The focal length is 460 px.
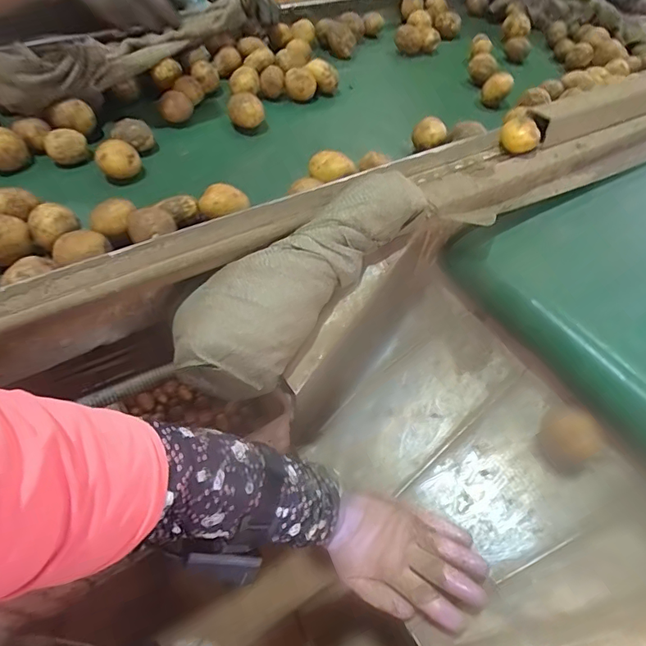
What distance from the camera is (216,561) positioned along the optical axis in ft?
1.333

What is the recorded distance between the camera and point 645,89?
644mm

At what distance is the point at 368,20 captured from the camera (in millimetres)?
905

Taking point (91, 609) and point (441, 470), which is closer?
point (441, 470)

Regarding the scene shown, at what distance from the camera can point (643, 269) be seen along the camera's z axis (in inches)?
20.48

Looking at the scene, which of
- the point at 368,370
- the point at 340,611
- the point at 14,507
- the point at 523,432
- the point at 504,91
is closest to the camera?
the point at 14,507

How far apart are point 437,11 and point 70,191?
2.707 feet

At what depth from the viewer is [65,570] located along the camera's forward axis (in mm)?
256

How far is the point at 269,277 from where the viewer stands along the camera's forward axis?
1.394 feet

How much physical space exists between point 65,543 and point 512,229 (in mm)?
528

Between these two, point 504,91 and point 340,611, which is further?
point 340,611

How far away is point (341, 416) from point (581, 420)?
0.251 metres

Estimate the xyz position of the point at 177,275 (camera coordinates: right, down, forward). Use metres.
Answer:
(-0.134, -0.044, 0.423)

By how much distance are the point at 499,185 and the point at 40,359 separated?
0.538 metres

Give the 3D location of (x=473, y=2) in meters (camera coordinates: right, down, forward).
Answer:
(0.339, -0.721, 1.037)

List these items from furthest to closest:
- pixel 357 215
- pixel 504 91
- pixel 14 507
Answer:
pixel 504 91 → pixel 357 215 → pixel 14 507

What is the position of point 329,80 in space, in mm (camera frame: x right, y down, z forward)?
(11, -391, 743)

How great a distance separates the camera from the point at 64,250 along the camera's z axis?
1.469 ft

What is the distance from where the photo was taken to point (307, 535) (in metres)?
0.426

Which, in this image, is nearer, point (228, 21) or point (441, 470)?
point (441, 470)

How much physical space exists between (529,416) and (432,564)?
0.195m

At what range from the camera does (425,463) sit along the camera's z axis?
1.655 ft

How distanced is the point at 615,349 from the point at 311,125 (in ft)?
1.699
